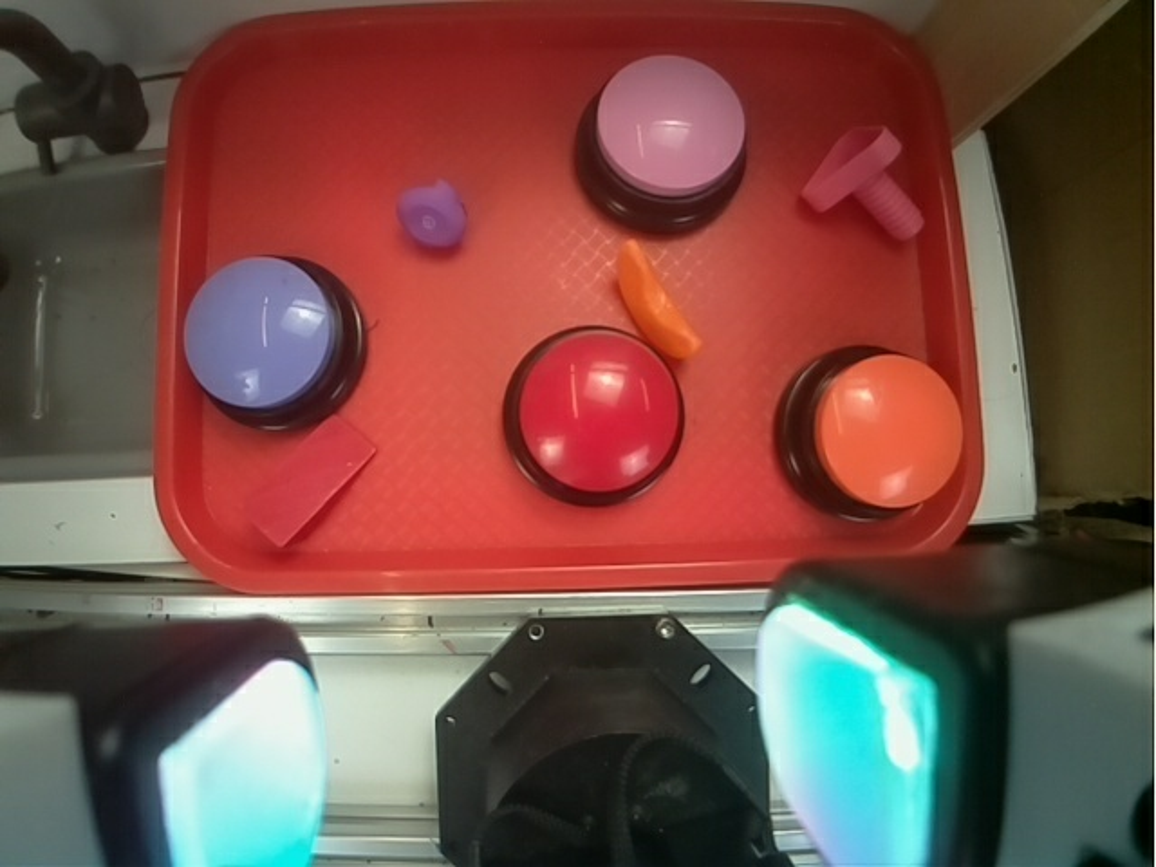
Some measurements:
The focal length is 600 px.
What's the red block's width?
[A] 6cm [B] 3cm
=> [B] 3cm
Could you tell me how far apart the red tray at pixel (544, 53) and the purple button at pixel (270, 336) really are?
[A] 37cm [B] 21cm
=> [B] 21cm
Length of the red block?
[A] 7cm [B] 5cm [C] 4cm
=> [A] 7cm
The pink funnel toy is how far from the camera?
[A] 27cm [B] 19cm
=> [A] 27cm
